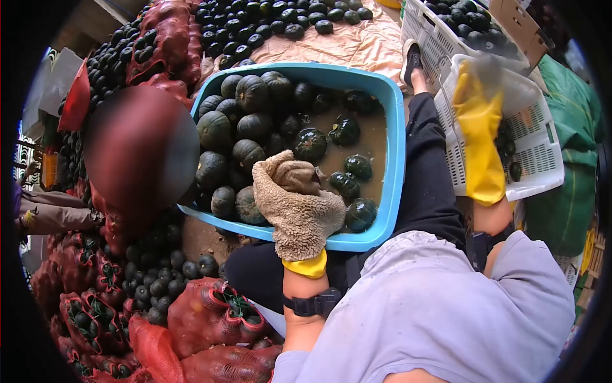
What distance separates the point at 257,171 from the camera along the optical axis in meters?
0.363

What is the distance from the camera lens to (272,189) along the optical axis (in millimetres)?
341

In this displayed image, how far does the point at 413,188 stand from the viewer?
18.55 inches

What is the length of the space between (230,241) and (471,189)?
0.835 meters

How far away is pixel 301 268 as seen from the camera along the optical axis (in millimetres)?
312

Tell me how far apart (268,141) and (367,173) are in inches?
10.73

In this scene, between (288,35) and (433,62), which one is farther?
(288,35)

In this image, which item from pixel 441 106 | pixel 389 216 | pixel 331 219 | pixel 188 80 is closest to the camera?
pixel 389 216

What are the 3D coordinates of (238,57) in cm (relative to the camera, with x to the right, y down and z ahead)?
(-38.5, -67.8, 80.2)

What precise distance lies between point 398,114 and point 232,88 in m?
0.445

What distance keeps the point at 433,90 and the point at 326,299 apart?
0.900m

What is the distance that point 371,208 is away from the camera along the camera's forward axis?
1.526ft

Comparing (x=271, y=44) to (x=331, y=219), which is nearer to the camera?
(x=331, y=219)

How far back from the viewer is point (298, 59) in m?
0.789

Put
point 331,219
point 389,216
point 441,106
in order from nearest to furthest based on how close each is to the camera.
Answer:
point 389,216, point 331,219, point 441,106

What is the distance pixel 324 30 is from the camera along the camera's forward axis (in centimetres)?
77.1

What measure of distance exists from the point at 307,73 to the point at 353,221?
0.419 m

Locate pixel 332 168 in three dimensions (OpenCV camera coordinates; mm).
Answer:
(53, -51, 516)

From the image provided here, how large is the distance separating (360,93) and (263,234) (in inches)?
17.61

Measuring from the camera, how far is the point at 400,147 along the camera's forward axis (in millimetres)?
407

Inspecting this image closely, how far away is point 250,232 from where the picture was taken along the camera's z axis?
430mm

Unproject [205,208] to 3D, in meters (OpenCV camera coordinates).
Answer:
(-0.304, 0.057, 0.495)

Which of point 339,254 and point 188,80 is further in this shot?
point 188,80
